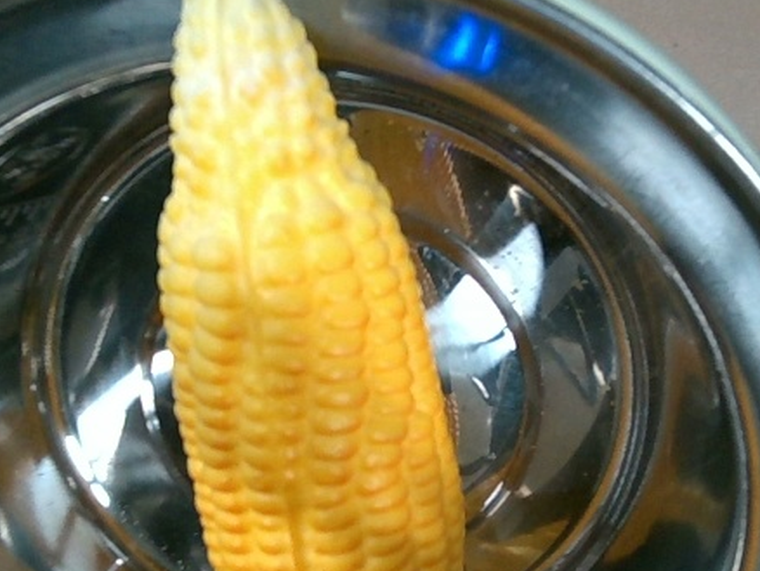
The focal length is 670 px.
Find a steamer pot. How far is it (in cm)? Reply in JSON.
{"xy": [651, 363], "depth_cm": 15.9}
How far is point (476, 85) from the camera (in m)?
0.119
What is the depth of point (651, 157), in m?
0.114
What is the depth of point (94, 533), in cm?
20.2
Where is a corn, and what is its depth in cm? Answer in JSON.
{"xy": [307, 389], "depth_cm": 10.0}
